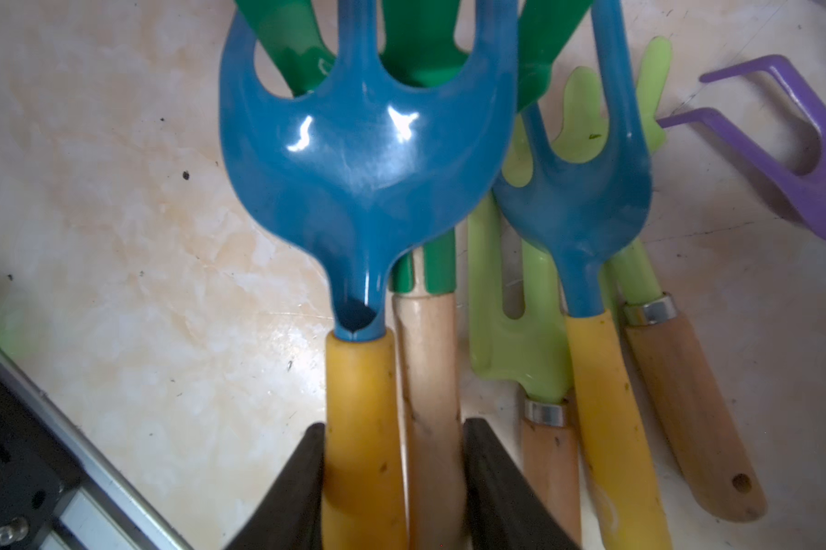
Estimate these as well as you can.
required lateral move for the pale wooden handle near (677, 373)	right
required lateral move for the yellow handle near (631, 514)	right
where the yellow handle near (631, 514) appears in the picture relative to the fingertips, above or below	below
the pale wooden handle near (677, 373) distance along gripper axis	0.038 m
